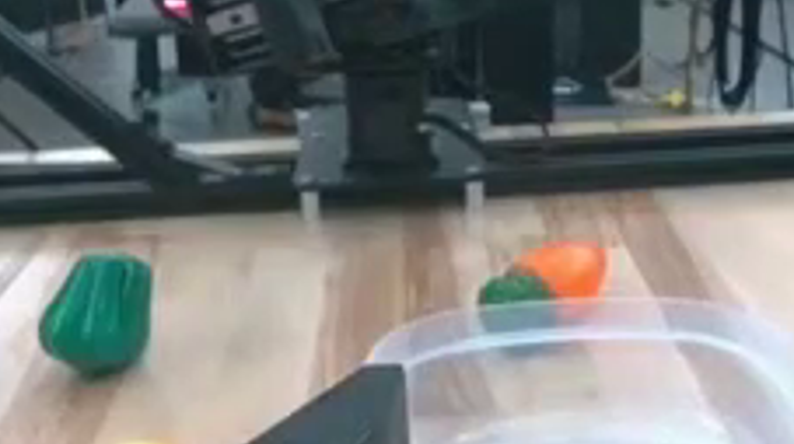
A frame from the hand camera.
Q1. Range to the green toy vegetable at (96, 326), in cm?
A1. about 51.7 cm

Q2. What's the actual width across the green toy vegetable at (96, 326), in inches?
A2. about 1.8 in

